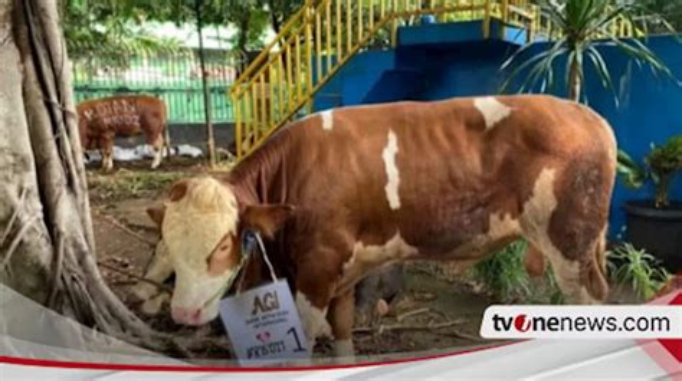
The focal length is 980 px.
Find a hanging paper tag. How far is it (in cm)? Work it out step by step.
Pixel: (265, 325)
Endpoints: (236, 295), (297, 358)
Apparent span = sqrt((297 - 236)^2 + (358 - 295)^2) = 88 px
Real span ≈ 35.8 cm
Distance = focal length * real span / apparent span = 980 * 35.8 / 88 = 398.7 cm
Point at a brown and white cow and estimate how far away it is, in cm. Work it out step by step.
Pixel: (399, 203)
Endpoints: (161, 246), (615, 164)
Apparent span = sqrt((615 - 161)^2 + (246 - 164)^2) = 461 px
Real span ≈ 195.0 cm
Distance = focal length * real span / apparent span = 980 * 195.0 / 461 = 414.5 cm
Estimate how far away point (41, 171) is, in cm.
384.2
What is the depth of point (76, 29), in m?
3.848
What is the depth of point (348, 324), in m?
4.182
